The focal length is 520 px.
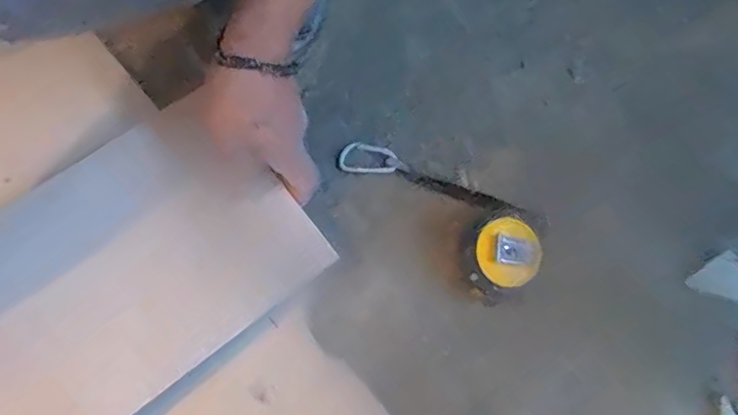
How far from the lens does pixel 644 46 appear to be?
1.633 ft

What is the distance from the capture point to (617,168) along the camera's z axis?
47.0cm

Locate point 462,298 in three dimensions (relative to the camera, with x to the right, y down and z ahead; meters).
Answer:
(0.080, 0.078, 0.446)

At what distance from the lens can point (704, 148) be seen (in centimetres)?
46.8

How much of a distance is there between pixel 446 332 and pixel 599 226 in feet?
0.537

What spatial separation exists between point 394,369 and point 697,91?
383mm

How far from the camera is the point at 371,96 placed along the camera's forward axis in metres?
0.505

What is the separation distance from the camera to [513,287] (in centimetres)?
40.4

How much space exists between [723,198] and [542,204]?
16.2 centimetres

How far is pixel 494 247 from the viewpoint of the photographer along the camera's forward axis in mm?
411

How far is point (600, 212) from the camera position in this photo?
18.00 inches

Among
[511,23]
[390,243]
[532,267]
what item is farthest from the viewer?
[511,23]

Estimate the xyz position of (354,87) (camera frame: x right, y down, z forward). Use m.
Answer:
(-0.014, -0.118, 0.508)

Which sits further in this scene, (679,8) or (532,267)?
(679,8)

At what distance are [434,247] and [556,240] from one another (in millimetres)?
106

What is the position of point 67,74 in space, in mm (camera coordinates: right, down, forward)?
(-284, -126, 499)

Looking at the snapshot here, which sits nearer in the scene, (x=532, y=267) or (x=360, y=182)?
(x=532, y=267)

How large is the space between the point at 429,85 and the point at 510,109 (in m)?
0.082

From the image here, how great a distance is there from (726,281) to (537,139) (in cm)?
20.2

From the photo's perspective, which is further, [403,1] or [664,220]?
[403,1]

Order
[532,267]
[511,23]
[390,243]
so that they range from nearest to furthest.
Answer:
[532,267] → [390,243] → [511,23]

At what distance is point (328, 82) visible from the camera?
50.7cm

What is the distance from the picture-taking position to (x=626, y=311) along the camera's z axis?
427 mm
